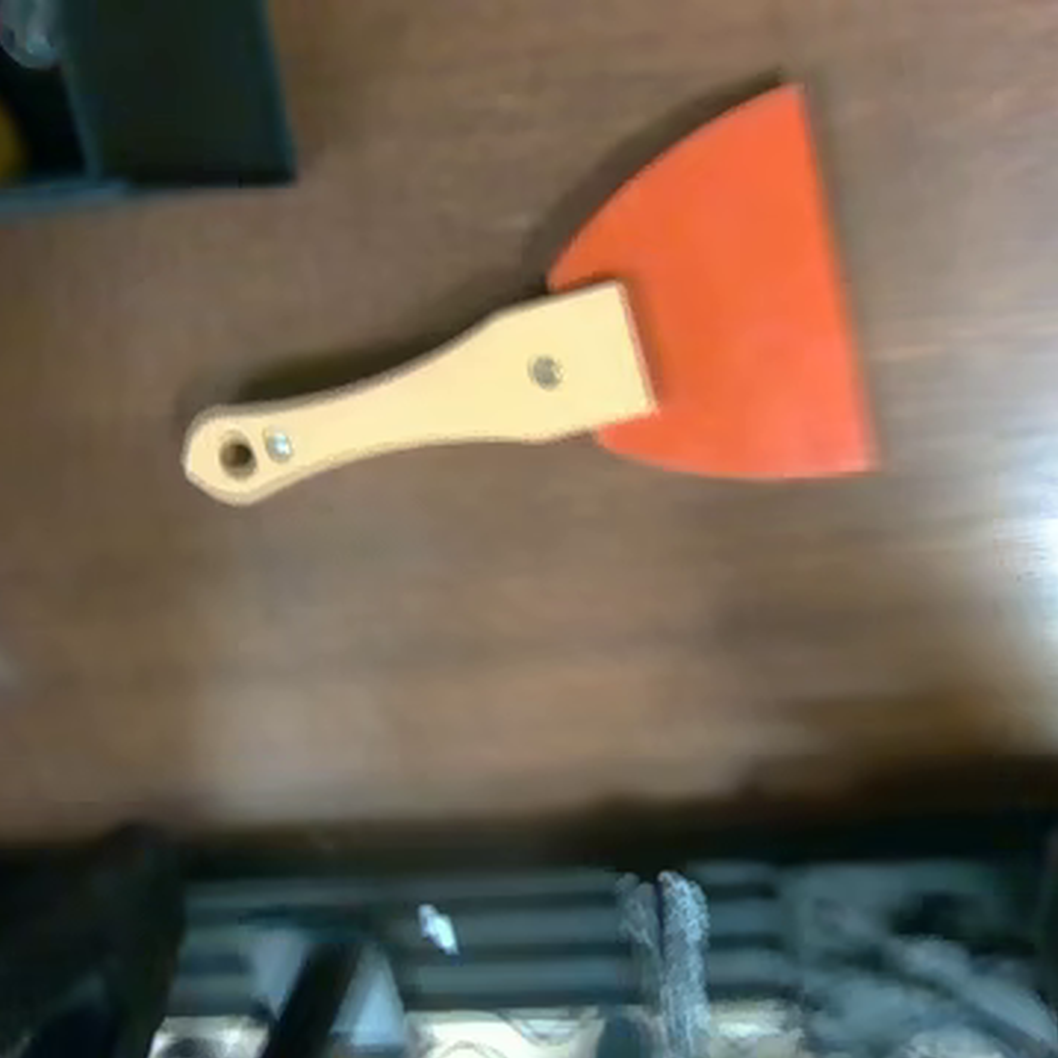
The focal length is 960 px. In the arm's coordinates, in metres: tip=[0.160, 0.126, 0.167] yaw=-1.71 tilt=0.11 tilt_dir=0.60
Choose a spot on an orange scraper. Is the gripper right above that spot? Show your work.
Orange scraper: at (685, 355)
Where the gripper would land: (660, 440)
Error right in the image ≈ 0.006 m
Error up in the image ≈ 0.023 m
Image right, in the arm's axes = (cos(yaw), sin(yaw)) = (cos(-1.71), sin(-1.71)) = (-0.139, -0.990)
Image up, in the arm's axes = (-sin(yaw), cos(yaw)) = (0.990, -0.139)
Move = error right × image right + error up × image up = 0.006 × (-0.139, -0.990) + 0.023 × (0.990, -0.139) = (0.022, -0.009) m
New position = tip + move = (0.160, 0.126) + (0.022, -0.009) = (0.182, 0.117) m
Distance to move = √(0.022² + (-0.009)²) = 0.024 m
Lined up (within 0.02 m)? 0.024 ≥ 0.02, so no
